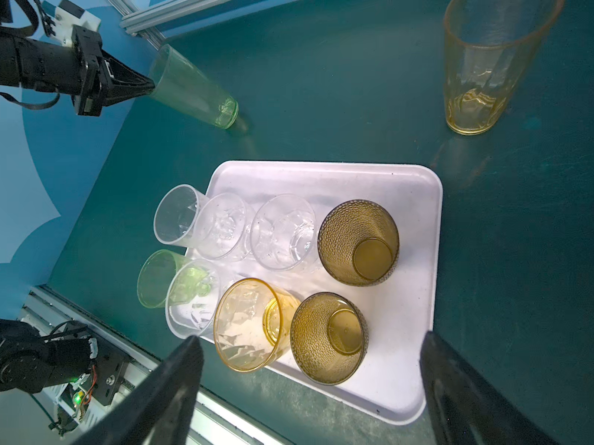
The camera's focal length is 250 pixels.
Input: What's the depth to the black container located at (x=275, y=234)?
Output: I can't tell, because I don't see any black container.
